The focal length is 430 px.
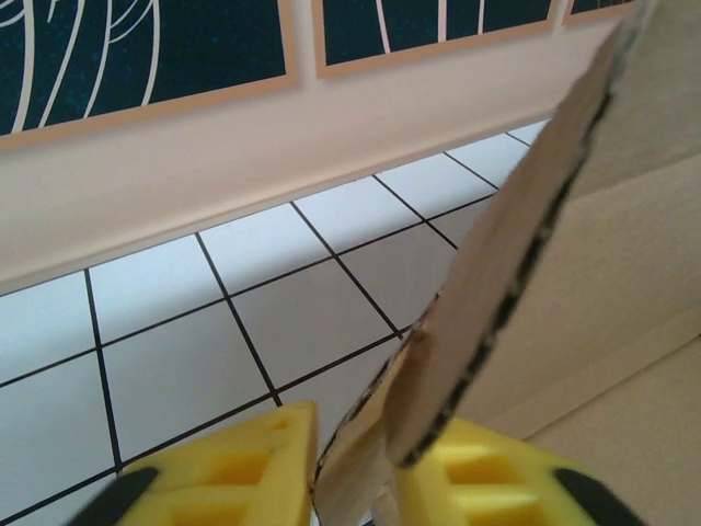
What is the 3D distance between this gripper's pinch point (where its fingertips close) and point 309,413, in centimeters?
1.4

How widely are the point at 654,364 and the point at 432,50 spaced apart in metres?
0.375

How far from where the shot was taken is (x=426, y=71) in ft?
1.602

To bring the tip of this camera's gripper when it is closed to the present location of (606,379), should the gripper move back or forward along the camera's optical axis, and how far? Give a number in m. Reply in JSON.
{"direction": "forward", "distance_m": 0.174}

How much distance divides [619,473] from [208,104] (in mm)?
415

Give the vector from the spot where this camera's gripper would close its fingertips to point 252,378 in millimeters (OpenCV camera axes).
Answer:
(-68, 44, 205)

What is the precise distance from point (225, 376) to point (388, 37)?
364 millimetres

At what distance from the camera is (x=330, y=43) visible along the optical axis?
1.365ft

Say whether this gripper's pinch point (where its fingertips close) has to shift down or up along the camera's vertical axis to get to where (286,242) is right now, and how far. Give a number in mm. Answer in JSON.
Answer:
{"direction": "up", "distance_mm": 55}

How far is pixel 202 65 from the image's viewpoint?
0.372 metres

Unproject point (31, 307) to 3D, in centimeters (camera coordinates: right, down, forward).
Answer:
(-26.0, 3.4, 35.1)

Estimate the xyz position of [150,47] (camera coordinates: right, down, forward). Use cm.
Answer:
(-15.9, -17.5, 34.5)

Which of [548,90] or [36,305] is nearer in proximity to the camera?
[36,305]

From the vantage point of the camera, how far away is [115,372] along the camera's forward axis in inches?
11.99

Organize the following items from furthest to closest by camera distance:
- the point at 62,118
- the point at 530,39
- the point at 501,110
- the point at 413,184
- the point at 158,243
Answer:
1. the point at 501,110
2. the point at 530,39
3. the point at 413,184
4. the point at 158,243
5. the point at 62,118

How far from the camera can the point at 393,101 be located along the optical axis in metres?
0.489

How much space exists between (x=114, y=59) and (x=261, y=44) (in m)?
0.122

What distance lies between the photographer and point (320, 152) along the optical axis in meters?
0.480

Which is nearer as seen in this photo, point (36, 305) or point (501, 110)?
point (36, 305)

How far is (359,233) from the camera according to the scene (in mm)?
410

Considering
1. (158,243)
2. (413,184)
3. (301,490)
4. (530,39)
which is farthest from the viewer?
(530,39)

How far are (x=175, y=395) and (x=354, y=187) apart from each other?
0.274 m

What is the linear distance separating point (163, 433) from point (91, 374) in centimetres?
7.9

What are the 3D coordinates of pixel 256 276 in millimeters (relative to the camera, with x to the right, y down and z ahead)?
(-78, 10, 372)

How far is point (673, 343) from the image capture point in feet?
0.947

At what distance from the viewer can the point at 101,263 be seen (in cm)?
39.0
